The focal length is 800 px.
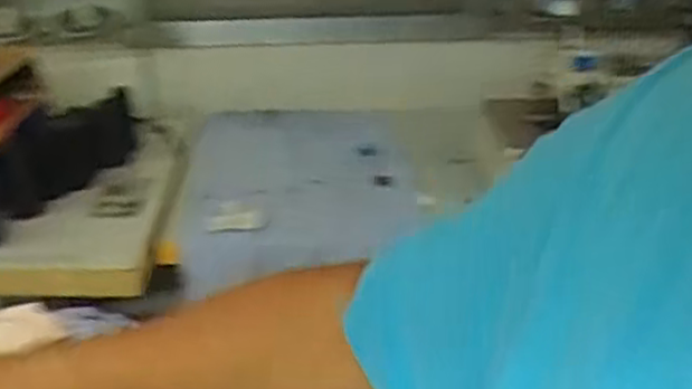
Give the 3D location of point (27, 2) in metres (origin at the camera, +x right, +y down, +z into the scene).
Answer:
(-0.787, -0.472, 1.935)

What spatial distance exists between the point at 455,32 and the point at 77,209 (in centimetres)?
86.8

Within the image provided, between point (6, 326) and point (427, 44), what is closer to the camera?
point (6, 326)

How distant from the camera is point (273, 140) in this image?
54.29 inches

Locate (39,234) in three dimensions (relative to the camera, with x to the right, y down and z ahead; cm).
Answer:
(-45.7, 5.9, 114.8)

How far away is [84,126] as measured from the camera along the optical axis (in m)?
1.309

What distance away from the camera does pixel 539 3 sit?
5.473 feet

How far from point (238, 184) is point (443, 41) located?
0.644 m

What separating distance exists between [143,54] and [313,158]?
509mm

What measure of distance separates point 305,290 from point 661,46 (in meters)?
1.263

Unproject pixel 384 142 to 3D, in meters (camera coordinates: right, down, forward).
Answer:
(0.062, -0.088, 1.409)

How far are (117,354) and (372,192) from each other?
902mm

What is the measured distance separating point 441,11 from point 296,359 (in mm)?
1336

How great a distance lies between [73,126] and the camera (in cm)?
129.3

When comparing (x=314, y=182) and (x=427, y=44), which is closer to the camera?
(x=314, y=182)

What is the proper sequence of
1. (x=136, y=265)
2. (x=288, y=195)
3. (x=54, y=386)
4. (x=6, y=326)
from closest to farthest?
(x=54, y=386) < (x=6, y=326) < (x=136, y=265) < (x=288, y=195)

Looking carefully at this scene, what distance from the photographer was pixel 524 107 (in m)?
1.271

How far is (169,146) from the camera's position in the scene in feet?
4.754

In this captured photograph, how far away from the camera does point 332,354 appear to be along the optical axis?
14.98 inches

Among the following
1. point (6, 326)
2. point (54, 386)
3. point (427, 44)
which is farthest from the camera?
point (427, 44)

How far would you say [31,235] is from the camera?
1144 mm

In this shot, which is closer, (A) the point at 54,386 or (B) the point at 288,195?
(A) the point at 54,386

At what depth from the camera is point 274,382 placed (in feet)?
1.262
